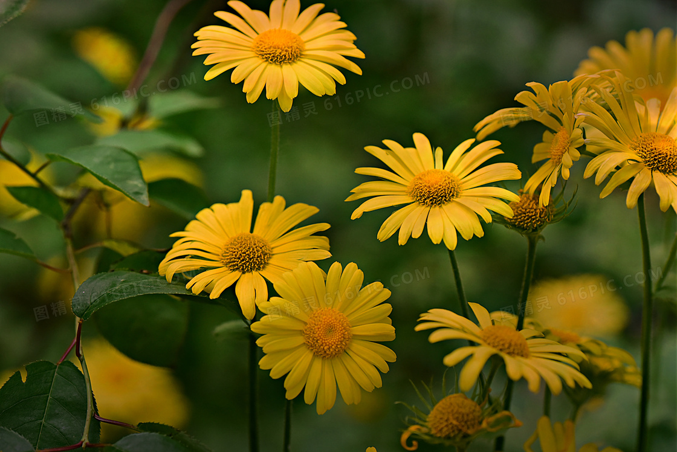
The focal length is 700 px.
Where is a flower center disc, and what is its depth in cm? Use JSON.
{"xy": [454, 416], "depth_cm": 19.4}
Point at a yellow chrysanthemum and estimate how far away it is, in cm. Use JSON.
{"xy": [507, 348], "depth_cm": 19.2}
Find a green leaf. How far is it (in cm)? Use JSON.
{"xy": [127, 289], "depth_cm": 21.3}
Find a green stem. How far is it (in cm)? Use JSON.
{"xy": [274, 156], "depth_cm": 23.9}
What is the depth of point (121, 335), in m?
0.249
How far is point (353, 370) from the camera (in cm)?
20.6
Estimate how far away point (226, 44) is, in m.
0.235
